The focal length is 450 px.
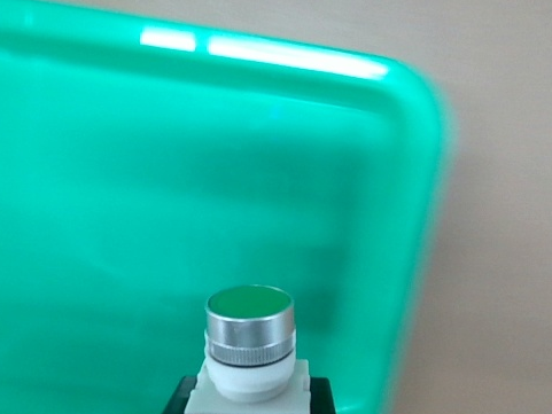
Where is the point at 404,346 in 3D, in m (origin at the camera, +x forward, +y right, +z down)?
(0.267, 0.079, 0.086)

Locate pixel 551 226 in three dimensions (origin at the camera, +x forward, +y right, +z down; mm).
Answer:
(248, 156, 11)

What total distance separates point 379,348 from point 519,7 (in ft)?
0.614

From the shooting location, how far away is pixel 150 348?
0.269 meters

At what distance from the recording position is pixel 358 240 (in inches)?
9.76

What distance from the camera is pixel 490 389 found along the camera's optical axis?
0.273 metres

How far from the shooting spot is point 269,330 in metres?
0.130

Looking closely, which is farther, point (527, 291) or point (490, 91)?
point (527, 291)

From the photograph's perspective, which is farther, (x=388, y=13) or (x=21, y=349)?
(x=21, y=349)

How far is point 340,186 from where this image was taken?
0.243 meters

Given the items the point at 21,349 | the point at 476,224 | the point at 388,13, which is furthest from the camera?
the point at 21,349

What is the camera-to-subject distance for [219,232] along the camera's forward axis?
251 millimetres

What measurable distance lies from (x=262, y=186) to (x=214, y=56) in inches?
2.79

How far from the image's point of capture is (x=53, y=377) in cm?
27.5

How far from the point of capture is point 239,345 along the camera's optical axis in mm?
129

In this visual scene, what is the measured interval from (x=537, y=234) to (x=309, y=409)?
0.188m

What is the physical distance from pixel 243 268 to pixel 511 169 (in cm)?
15.8

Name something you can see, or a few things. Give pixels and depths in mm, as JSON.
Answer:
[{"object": "tray", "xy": [83, 184], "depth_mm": 246}]
